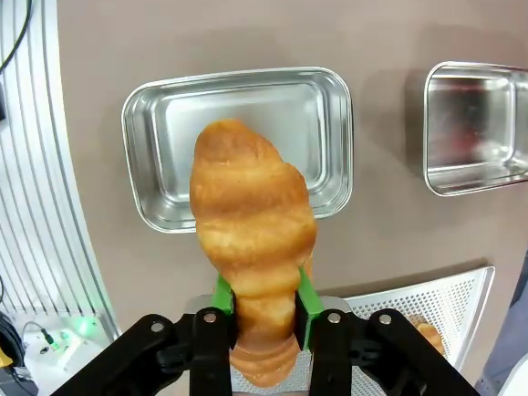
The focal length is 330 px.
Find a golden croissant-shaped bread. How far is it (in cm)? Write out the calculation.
Pixel: (256, 227)
Opposite edges: (212, 261), (315, 236)
Span in the image = sqrt((315 - 212)**2 + (261 - 236)**2) = 106 px
Real span ~ 3.9 cm
Distance from the camera = focal length * real span / span in the image = 330 * 3.9 / 106 = 12.1 cm
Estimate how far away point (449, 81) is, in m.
0.304
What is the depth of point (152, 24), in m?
0.273
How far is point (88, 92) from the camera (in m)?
0.287
